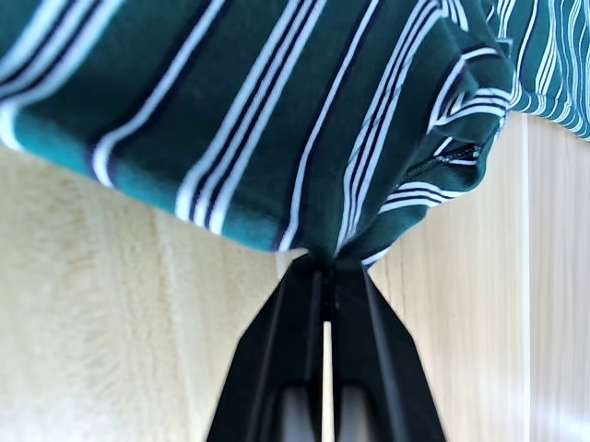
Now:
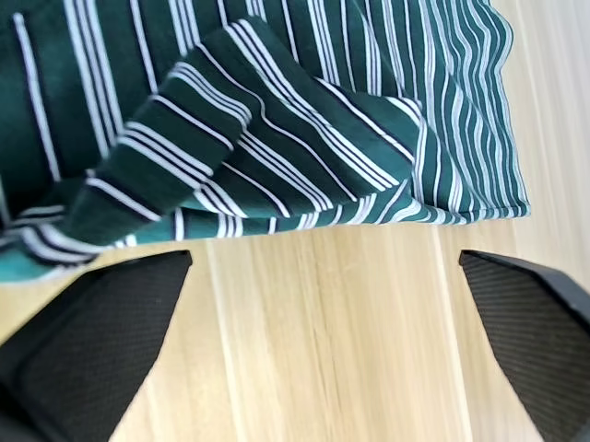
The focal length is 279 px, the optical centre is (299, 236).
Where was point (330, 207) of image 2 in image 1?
moved
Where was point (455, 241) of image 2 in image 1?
[552, 165]
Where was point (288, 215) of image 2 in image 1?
moved
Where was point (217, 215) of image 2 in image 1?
moved
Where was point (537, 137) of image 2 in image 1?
out of view
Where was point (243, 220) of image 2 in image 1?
moved
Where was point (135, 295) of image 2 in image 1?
on the gripper
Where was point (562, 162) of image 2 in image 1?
out of view
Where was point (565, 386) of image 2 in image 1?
on the gripper
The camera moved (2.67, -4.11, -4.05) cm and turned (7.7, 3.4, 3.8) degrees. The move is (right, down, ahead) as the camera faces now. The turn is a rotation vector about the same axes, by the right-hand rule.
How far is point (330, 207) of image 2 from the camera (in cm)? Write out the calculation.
In image 1: it moved, so can't triangulate
Depth by eye ≈ 16.5 cm
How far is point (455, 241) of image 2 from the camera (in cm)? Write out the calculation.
In image 1: (552, 165)
Lens distortion: small
With the camera's turn undone = (552, 165) rotated by (-7.7, -3.4, -3.8) degrees = (514, 192)
Shift in x = 514 − 455 = 59 px
Pixels from centre = 514 − 299 = 215 px
Depth = (focal length × move right − pixels from centre × move ahead) ÷ shift = (279 × 2.67 − 215 × (-4.05)) ÷ 59 = (744.93 − (-870.75)) ÷ 59 = 1615.68 ÷ 59 = 27.4 cm
